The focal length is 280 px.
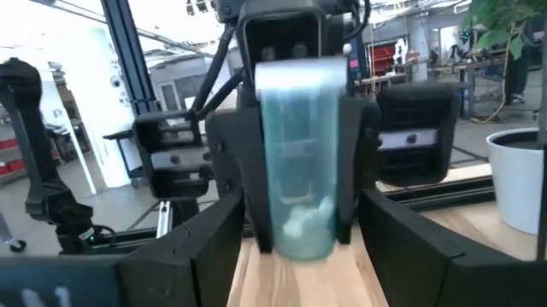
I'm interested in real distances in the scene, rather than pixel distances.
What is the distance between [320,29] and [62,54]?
4494mm

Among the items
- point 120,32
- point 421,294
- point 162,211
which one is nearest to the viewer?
point 421,294

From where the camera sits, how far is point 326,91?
85 millimetres

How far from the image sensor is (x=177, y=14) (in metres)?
4.495

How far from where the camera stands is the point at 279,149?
0.312 ft

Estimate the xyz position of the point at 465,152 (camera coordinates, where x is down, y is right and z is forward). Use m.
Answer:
(-0.031, 2.002, 2.926)

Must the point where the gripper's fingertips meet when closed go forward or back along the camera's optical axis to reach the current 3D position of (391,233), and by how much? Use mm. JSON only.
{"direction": "back", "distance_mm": 29}

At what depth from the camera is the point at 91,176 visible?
3.972 metres

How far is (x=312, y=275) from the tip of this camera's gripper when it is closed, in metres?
0.354

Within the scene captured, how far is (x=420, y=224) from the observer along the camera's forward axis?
0.075 meters

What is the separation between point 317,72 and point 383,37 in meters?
5.186

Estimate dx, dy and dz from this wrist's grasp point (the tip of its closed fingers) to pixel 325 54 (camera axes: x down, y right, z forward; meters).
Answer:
(-0.079, 0.018, 0.056)

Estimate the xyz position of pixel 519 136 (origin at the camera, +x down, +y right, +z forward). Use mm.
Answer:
(-31, 406, 460)

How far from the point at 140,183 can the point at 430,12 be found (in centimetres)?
520.2

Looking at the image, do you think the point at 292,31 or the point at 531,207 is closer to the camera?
the point at 292,31

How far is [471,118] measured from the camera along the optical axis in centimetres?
402.5

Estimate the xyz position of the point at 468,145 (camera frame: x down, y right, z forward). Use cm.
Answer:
(-11.0, 215.4, 309.0)

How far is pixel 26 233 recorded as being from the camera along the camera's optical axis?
2.825 meters

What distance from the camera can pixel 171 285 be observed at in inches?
1.90

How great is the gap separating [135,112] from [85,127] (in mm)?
3950

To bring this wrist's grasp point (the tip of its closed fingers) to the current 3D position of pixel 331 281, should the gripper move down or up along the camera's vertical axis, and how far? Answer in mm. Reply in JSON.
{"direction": "down", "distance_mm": 166}

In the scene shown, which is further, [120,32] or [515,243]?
[120,32]

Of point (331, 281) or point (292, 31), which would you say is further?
point (331, 281)

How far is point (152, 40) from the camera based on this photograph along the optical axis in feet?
14.669

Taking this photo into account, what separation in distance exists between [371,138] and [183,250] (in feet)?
0.394

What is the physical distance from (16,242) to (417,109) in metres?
3.623

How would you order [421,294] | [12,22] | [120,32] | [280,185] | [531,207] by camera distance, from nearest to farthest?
[421,294]
[280,185]
[531,207]
[120,32]
[12,22]
